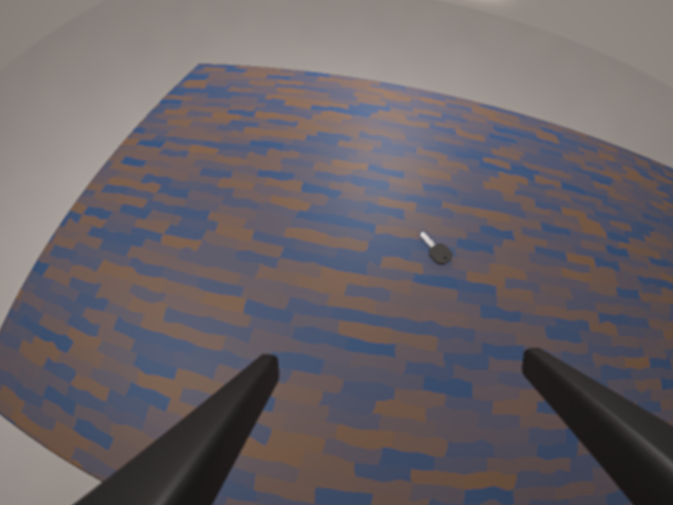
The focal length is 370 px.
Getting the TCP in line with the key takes 66 millimeters right and 4 millimeters up.
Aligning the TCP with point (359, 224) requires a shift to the left.
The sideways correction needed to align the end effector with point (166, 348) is 209 millimeters left.
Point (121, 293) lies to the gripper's left.
